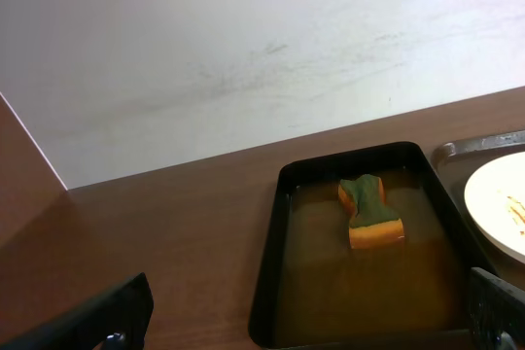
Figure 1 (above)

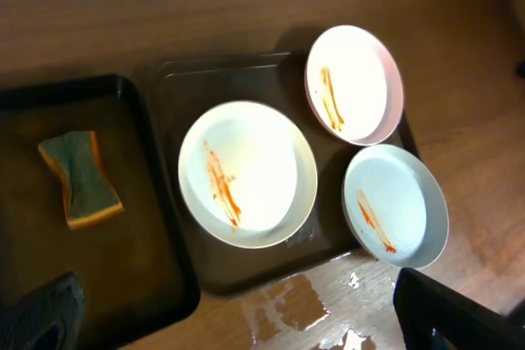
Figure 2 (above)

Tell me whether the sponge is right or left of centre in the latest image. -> left
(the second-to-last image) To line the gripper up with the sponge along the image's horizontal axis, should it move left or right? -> right
